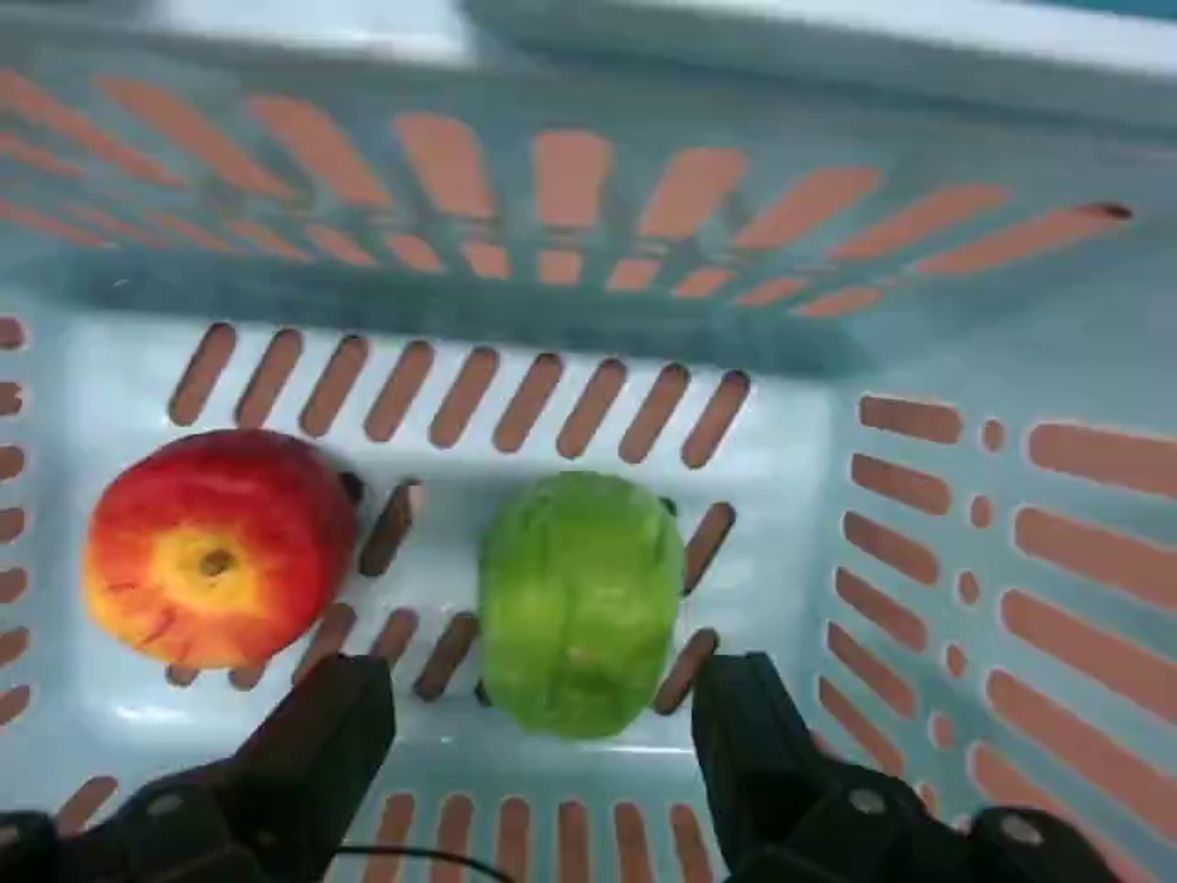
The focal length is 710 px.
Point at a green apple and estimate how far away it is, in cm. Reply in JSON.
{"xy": [580, 604], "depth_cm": 18.2}
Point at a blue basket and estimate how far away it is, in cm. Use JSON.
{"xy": [201, 376], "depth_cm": 23.5}
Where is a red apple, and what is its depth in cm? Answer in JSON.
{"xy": [216, 547], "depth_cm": 18.5}
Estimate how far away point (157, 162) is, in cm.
12.2
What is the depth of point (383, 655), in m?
0.253
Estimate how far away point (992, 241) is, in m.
0.125
